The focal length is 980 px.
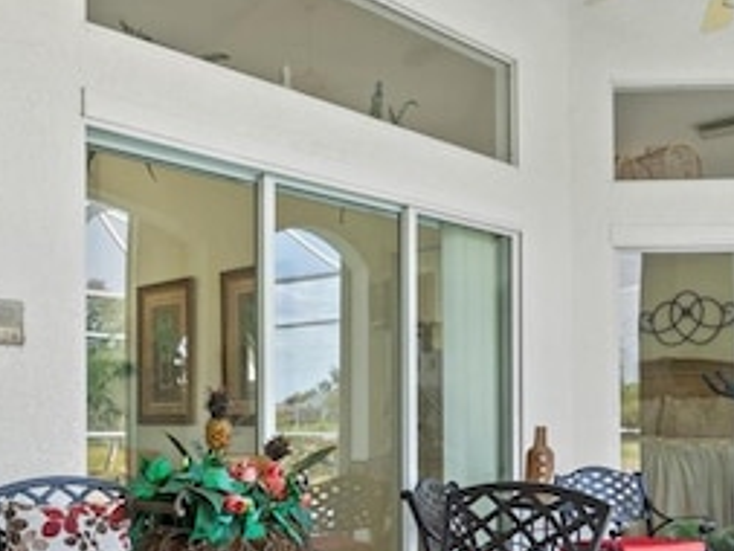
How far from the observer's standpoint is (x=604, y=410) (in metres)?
6.18

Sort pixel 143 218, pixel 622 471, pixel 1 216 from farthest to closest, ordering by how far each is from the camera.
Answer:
pixel 622 471
pixel 143 218
pixel 1 216

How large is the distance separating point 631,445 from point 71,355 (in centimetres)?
396

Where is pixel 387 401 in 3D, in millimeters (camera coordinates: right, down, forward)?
(92, 650, 4998)

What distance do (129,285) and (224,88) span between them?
96 centimetres

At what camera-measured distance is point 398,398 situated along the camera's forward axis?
5.04 metres

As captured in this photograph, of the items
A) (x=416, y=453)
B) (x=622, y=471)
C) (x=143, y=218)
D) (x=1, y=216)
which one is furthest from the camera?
(x=622, y=471)

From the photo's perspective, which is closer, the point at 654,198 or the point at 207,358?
the point at 207,358

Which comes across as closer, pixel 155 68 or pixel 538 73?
pixel 155 68

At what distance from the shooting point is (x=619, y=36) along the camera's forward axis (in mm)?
6521

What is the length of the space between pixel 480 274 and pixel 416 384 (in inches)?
35.3

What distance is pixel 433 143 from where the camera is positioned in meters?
5.35

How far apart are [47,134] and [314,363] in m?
1.73

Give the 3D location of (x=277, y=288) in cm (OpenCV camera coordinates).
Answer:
(-41, 7, 440)

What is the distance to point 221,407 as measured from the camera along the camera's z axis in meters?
1.98

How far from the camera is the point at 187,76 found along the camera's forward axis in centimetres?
403

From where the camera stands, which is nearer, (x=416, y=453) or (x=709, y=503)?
(x=416, y=453)

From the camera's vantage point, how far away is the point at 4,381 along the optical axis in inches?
125

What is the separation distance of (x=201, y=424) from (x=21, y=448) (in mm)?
984

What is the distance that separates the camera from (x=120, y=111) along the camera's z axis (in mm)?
3712

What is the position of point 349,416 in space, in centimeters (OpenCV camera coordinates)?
(-9, 69, 477)

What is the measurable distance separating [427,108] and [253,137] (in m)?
1.47

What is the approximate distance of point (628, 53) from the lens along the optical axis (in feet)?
21.3
